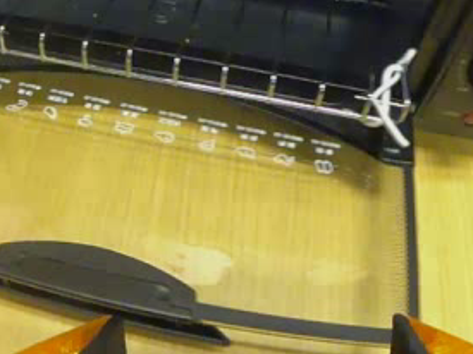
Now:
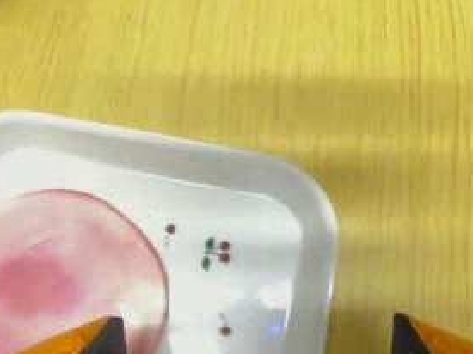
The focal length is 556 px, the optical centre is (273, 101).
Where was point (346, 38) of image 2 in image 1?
out of view
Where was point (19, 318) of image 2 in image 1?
out of view
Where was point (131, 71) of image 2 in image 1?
out of view
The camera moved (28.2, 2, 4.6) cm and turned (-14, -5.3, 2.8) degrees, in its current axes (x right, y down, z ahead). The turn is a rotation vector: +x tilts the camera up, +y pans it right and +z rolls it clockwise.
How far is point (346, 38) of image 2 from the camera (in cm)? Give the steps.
Same point in image 1: out of view, so can't triangulate
Depth ≈ 23.8 cm
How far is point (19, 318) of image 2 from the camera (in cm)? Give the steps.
Same point in image 1: out of view, so can't triangulate
Depth ≈ 16.7 cm
